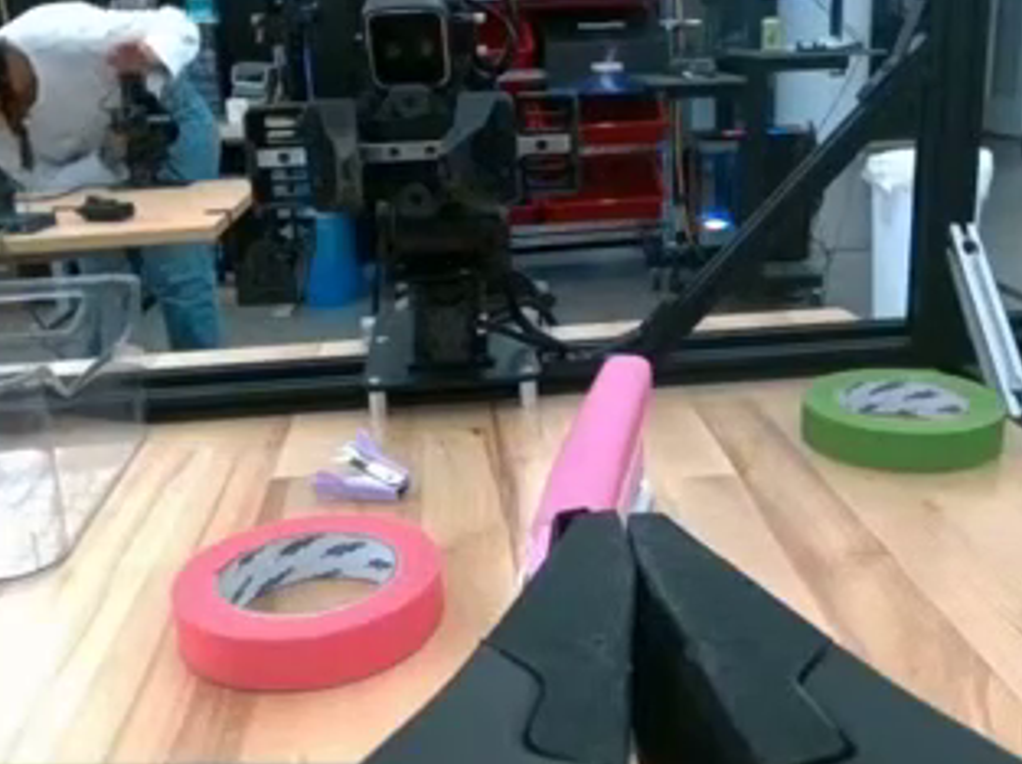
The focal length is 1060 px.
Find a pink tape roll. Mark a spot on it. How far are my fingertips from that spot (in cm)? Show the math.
Where the fingertips would meet: at (632, 570), depth ≈ 11.0 cm
Pink tape roll: at (253, 651), depth ≈ 43.1 cm
Forward = object depth - fingertip depth = 43.1 - 11.0 = 32.1 cm
Right of the fingertips ≈ -12.5 cm
Down from the fingertips ≈ 8.9 cm
Straight-line distance = √(forward² + right² + down²) = √(32.1² + (-12.5)² + 8.9²) = 35.6 cm
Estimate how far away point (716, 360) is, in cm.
78.4
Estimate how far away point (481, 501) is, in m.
0.602
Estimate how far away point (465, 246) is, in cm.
73.1
